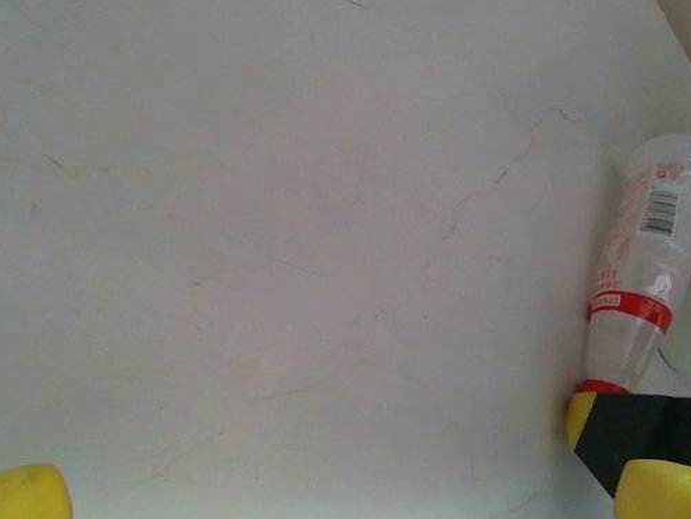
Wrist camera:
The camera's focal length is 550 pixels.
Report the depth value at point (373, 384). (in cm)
21.8 centimetres, roughly.
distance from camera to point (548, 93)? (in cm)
I'd say 36.0 centimetres.
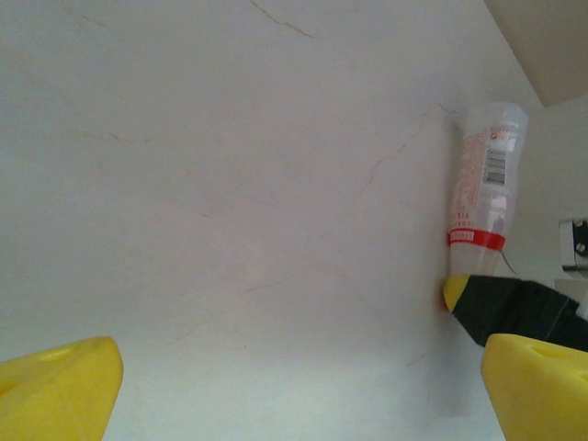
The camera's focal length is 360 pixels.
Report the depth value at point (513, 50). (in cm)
57.9 centimetres, roughly.
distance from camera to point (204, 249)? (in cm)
I'd say 17.3 centimetres.
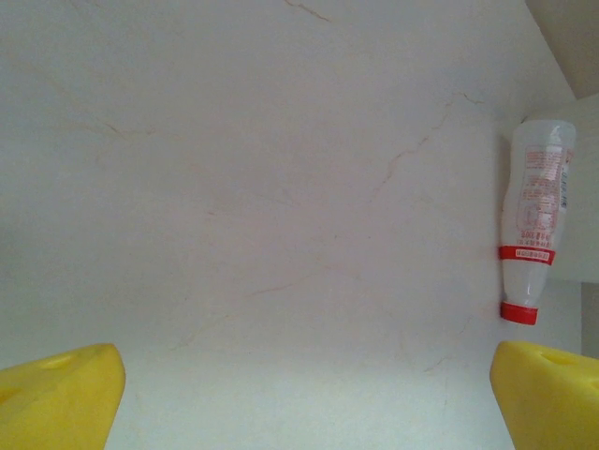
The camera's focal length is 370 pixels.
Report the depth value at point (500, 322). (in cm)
37.1 centimetres, roughly.
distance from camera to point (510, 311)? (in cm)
I'd say 35.0 centimetres.
